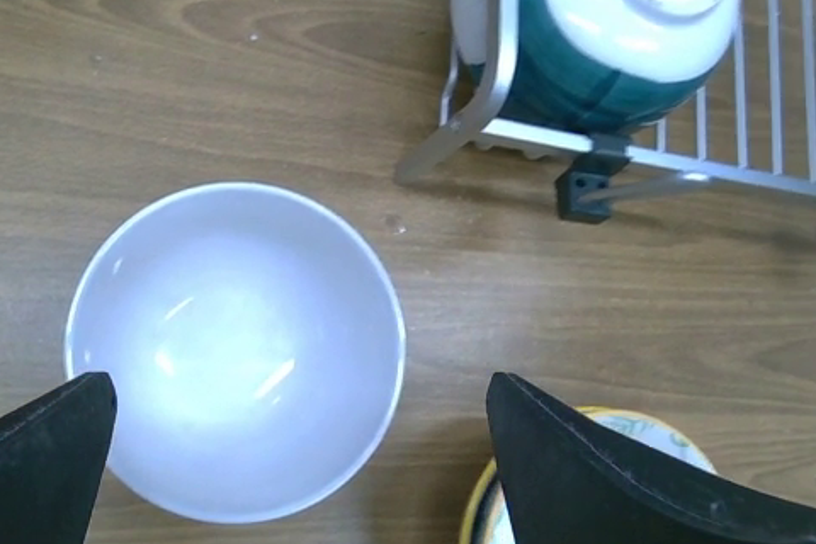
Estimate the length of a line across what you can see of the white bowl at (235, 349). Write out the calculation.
True span ≈ 11.4 cm
Opposite edges: (170, 196), (309, 507)
Span in the image = √((309 - 170)² + (507 - 196)²) = 341 px
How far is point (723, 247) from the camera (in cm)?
36.4
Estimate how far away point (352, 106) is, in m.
0.317
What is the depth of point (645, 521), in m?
0.077
